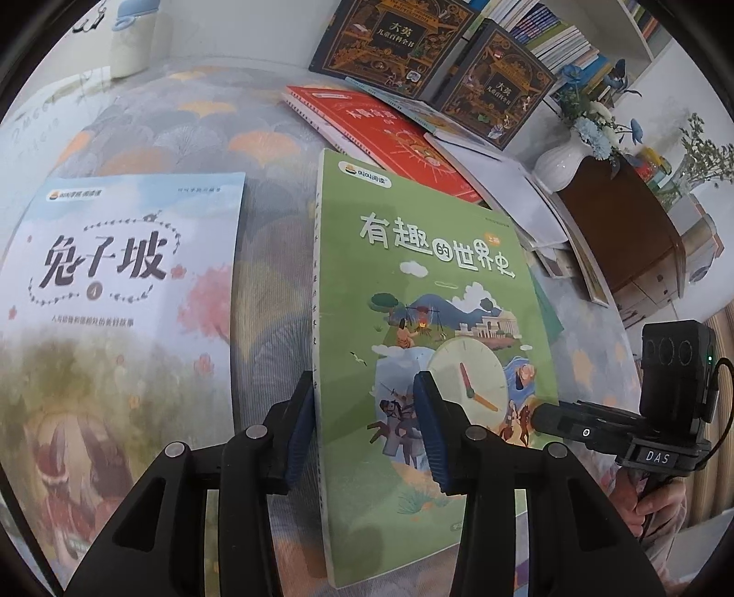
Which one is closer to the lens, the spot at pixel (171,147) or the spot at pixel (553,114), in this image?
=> the spot at pixel (171,147)
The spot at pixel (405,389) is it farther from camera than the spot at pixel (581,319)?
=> no
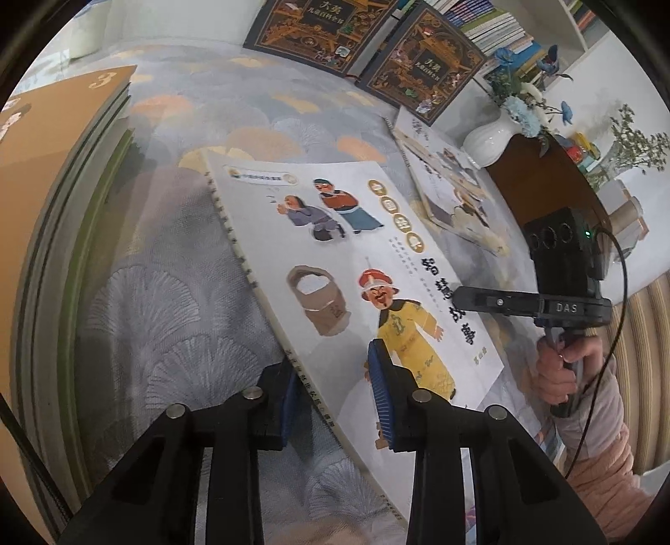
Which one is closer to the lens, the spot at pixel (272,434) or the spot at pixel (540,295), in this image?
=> the spot at pixel (272,434)
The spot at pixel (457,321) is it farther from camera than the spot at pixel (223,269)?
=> yes
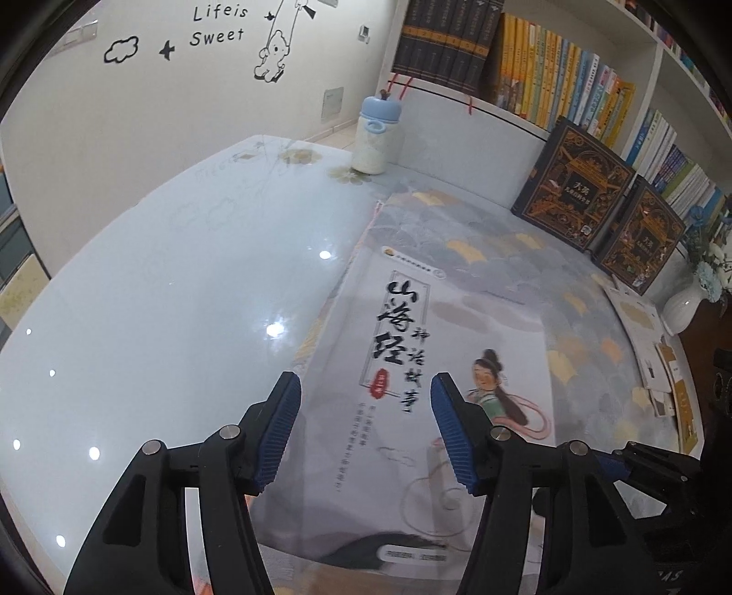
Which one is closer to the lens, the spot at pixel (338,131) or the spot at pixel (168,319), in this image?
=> the spot at pixel (168,319)
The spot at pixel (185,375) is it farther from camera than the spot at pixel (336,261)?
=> no
